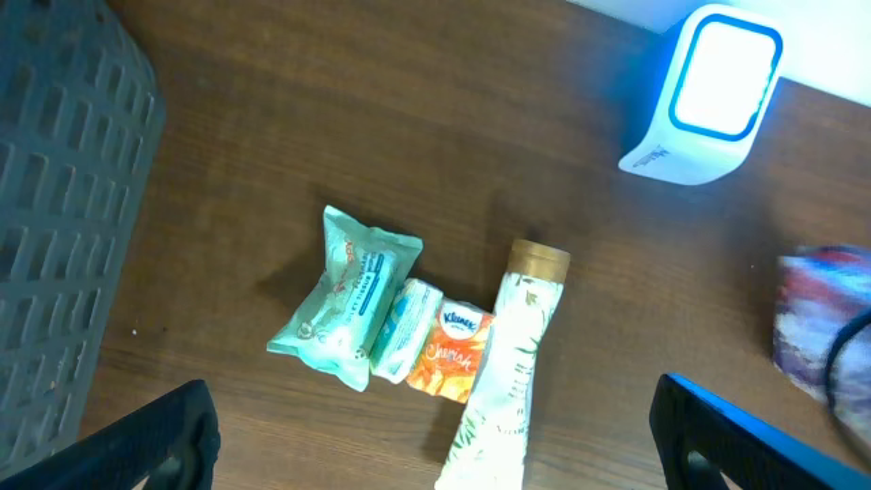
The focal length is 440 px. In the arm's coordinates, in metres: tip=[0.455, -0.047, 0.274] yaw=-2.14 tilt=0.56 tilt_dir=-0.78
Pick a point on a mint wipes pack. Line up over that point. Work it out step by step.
Mint wipes pack: pixel (328, 334)
Where the gripper would land: (393, 320)
Error right in the picture ≈ -0.047 m
Error up in the picture ≈ -0.010 m
Picture right, in the arm's axes = (cos(yaw), sin(yaw)) = (cos(-2.14), sin(-2.14)) = (-0.539, -0.842)
Picture up, in the arm's axes = (-sin(yaw), cos(yaw)) = (0.842, -0.539)
Move = error right * picture right + error up * picture up = -0.047 * (-0.539, -0.842) + (-0.010) * (0.842, -0.539) = (0.017, 0.045) m
Goal = tip + move = (0.455, -0.047) + (0.017, 0.045) = (0.472, -0.002) m
Length of the move = sqrt(0.017^2 + 0.045^2) = 0.048 m
Lined up before the move (within 0.02 m)? 0.048 >= 0.02, so no
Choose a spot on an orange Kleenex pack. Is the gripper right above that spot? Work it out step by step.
Orange Kleenex pack: pixel (449, 360)
Where the gripper would land: (393, 320)
Error right in the picture ≈ 0.044 m
Error up in the picture ≈ -0.032 m
Picture right, in the arm's axes = (cos(yaw), sin(yaw)) = (cos(-2.14), sin(-2.14)) = (-0.539, -0.842)
Picture up, in the arm's axes = (-sin(yaw), cos(yaw)) = (0.842, -0.539)
Move = error right * picture right + error up * picture up = 0.044 * (-0.539, -0.842) + (-0.032) * (0.842, -0.539) = (-0.051, -0.020) m
Goal = tip + move = (0.455, -0.047) + (-0.051, -0.020) = (0.404, -0.067) m
Length of the move = sqrt((-0.051)^2 + (-0.020)^2) = 0.055 m
Lined up (within 0.02 m)? 0.055 >= 0.02, so no
